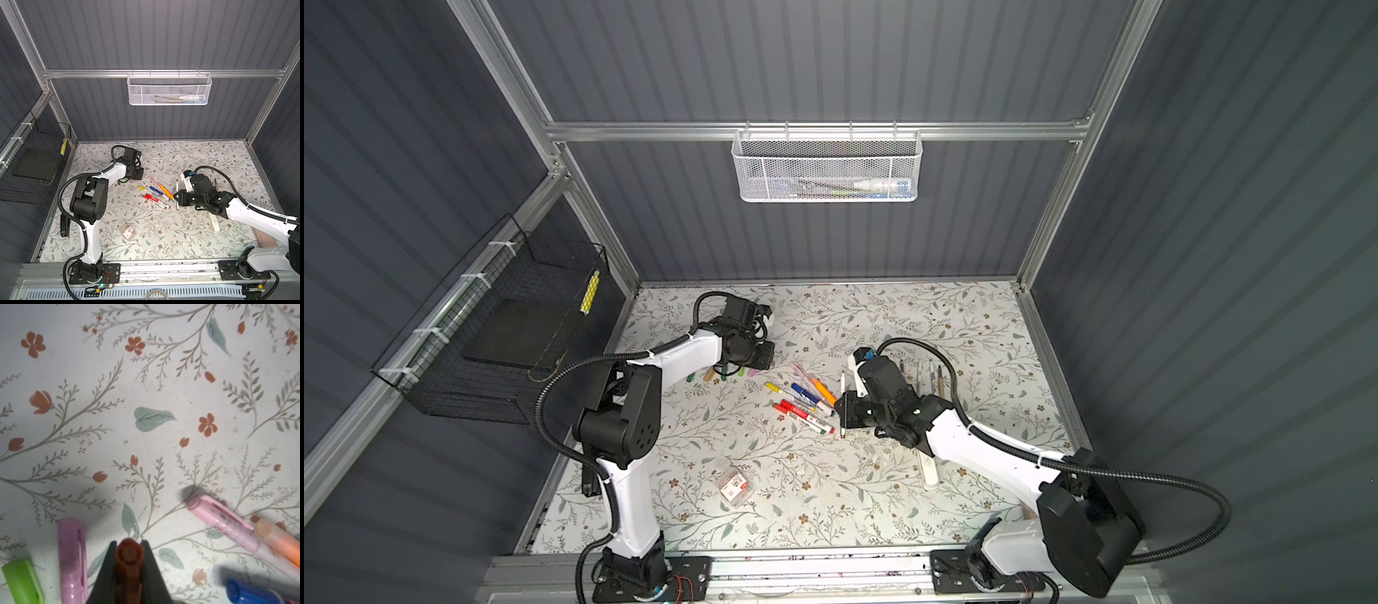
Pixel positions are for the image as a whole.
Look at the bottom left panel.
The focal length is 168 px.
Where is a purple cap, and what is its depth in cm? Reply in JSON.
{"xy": [72, 561], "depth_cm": 10.9}
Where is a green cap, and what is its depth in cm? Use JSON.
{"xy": [22, 582], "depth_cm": 10.7}
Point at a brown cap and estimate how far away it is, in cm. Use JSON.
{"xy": [129, 557], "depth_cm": 7.5}
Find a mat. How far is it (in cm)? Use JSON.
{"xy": [147, 368], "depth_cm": 13.0}
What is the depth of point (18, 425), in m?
0.118
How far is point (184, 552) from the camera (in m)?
0.129
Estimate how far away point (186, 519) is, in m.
0.130
